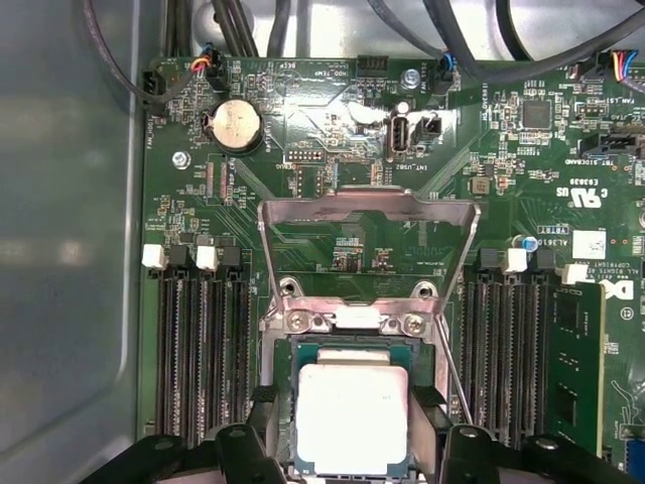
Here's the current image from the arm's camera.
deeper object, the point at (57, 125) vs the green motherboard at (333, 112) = green motherboard at (333, 112)
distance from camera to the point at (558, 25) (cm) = 17.7
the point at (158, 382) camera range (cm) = 16.6
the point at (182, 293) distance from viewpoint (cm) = 16.5
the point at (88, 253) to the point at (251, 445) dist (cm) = 8.8
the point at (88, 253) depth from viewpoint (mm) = 137
